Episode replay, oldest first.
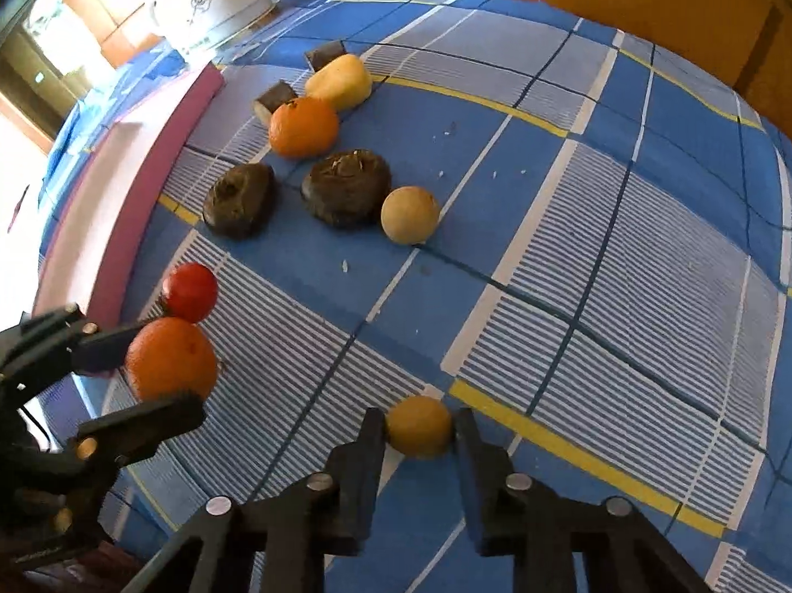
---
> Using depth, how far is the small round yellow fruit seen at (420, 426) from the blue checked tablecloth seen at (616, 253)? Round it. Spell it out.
twelve centimetres
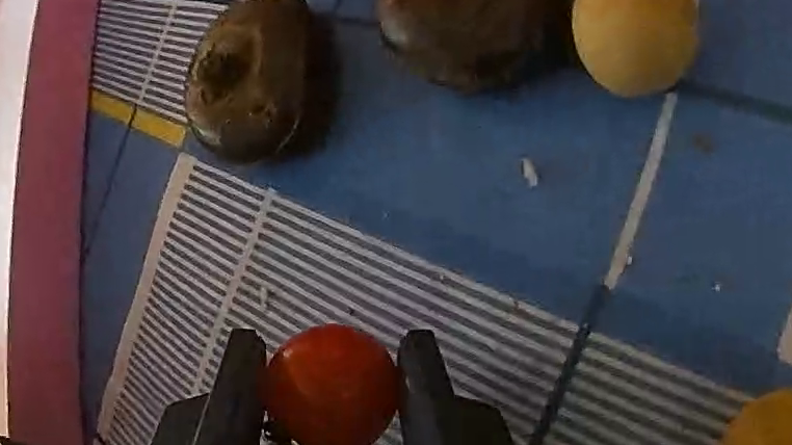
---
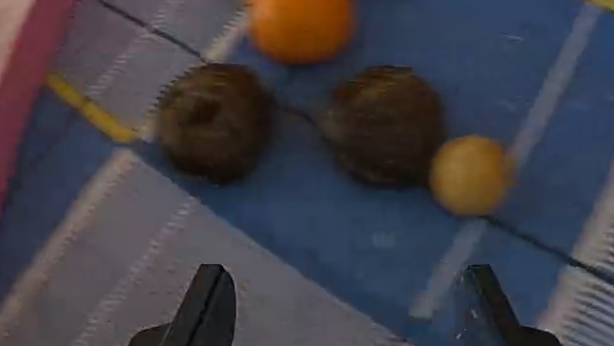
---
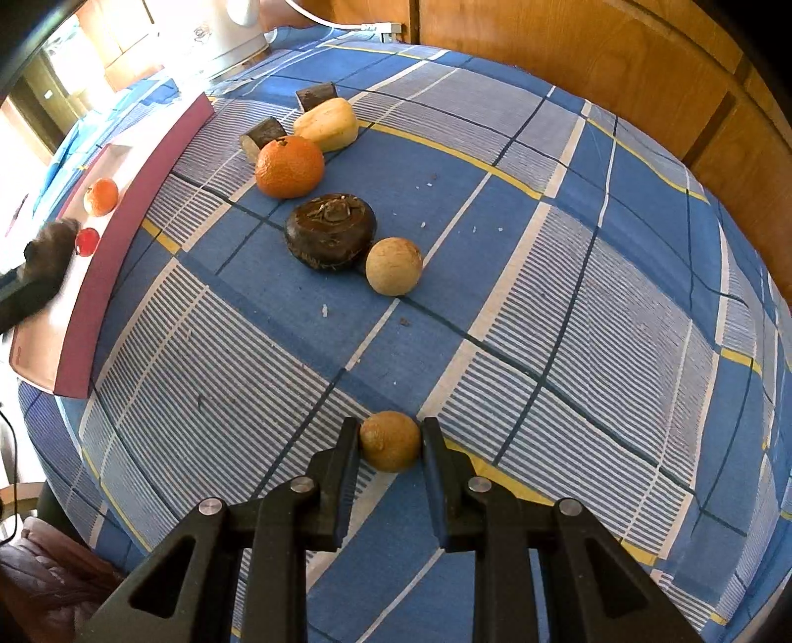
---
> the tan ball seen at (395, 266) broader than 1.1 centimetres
yes
